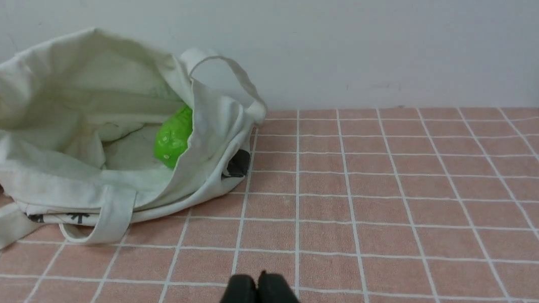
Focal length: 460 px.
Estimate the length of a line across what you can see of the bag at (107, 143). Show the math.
Real size ≈ 19.2 cm
Edges: (89, 29), (122, 237)
Apparent size = sqrt((122 - 89)^2 + (237 - 29)^2) = 211 px
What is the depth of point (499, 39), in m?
0.542
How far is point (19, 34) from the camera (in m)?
0.568
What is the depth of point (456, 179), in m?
0.453
